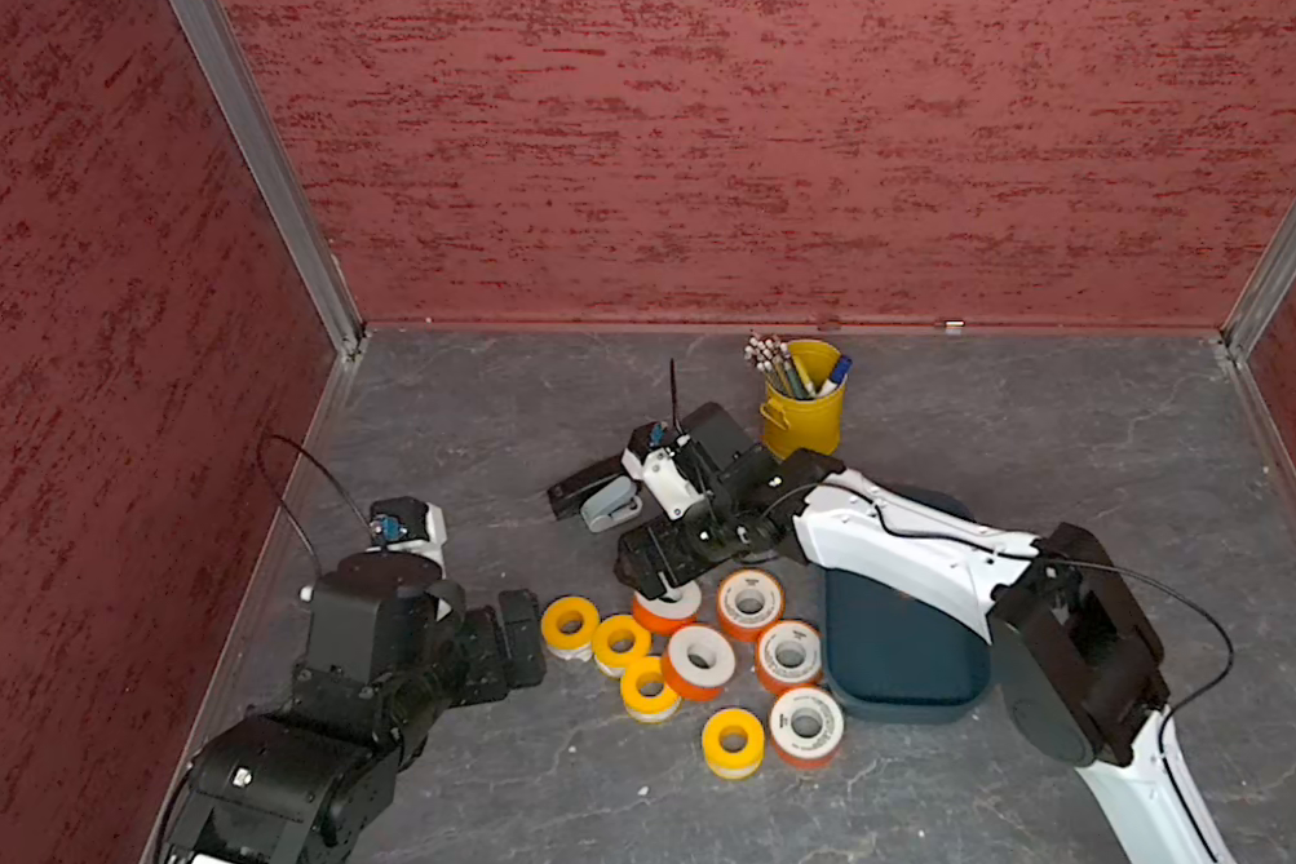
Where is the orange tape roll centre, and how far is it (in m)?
(699, 660), 0.921 m
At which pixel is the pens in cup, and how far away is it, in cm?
(769, 354), 97.8 cm
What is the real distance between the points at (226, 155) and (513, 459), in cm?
44.5
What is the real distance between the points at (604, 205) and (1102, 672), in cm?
78.4
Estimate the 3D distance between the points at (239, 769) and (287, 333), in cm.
78.8
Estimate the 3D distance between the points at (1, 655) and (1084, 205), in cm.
113.2
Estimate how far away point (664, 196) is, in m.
1.108
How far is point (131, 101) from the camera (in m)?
0.842
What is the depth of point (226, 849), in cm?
44.6
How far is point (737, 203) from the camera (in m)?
1.111
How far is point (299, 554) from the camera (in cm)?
102.0
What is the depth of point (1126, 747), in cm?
59.2
